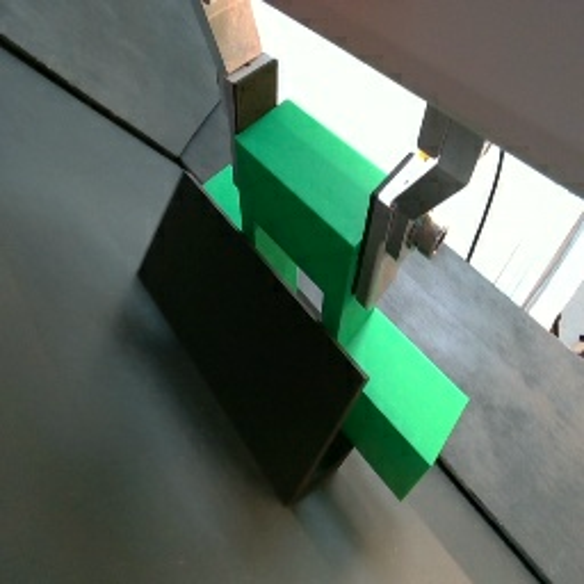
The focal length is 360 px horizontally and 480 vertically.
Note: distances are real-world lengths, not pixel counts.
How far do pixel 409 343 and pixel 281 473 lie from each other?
0.073m

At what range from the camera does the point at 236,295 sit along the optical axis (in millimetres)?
158

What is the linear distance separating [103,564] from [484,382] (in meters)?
0.373

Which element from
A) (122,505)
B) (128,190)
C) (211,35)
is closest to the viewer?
(122,505)

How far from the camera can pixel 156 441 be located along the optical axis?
115mm

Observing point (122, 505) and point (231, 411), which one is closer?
point (122, 505)

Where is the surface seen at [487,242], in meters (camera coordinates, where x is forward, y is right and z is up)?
(0.504, 0.287, 0.055)

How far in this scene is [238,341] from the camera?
155 millimetres

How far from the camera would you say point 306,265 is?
5.52 inches

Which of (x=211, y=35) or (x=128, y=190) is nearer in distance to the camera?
(x=211, y=35)

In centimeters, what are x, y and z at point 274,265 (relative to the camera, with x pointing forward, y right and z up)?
(19.1, -0.5, 1.2)

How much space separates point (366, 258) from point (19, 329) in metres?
0.110

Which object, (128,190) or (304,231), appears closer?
(304,231)

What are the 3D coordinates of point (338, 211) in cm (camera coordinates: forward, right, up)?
(12.7, 1.9, 2.2)

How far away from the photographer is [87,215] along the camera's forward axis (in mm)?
198

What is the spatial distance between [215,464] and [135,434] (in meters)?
0.030

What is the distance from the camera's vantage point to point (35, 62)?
0.343 meters

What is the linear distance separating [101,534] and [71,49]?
414 mm

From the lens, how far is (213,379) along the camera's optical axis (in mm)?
159

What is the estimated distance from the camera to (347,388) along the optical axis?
13.1 cm

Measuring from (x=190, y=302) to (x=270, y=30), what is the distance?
2.148ft

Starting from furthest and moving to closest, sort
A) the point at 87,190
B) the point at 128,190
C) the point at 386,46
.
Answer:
the point at 128,190
the point at 87,190
the point at 386,46

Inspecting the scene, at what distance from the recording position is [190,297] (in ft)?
0.559
